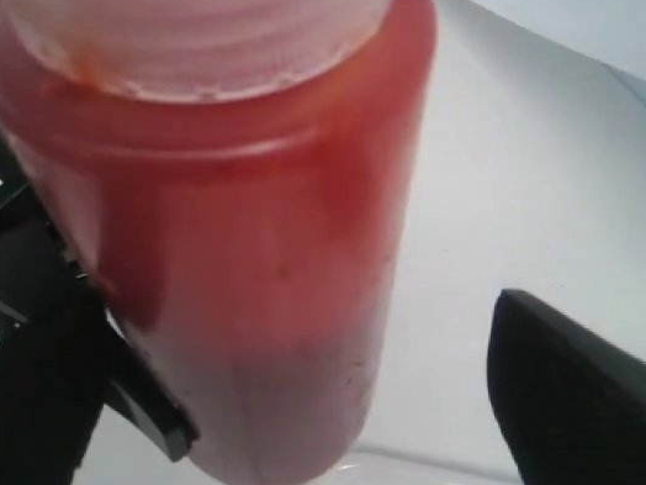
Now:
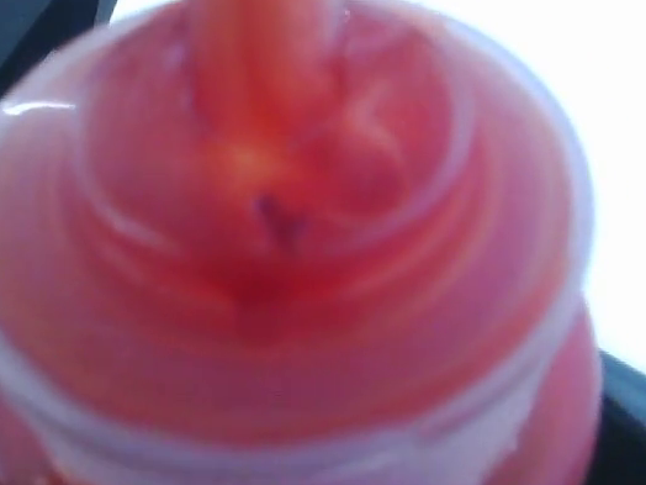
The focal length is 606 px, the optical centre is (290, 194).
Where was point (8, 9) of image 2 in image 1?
out of view
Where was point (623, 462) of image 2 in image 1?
on the gripper
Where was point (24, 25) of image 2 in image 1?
out of view
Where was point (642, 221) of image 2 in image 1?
out of view
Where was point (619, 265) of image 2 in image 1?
out of view
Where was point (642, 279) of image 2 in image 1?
out of view
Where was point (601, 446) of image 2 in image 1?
on the gripper
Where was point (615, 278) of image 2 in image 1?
out of view
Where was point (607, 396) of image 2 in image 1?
on the gripper
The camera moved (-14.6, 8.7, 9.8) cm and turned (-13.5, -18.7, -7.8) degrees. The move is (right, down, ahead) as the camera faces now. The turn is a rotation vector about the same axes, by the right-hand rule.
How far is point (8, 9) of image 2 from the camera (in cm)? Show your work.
Match in image 1: out of view, so can't triangulate
Estimated depth ≈ 40.2 cm
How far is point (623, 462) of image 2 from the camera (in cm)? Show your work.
Match in image 1: it moves with the camera, so can't triangulate
Estimated depth ≈ 9.5 cm
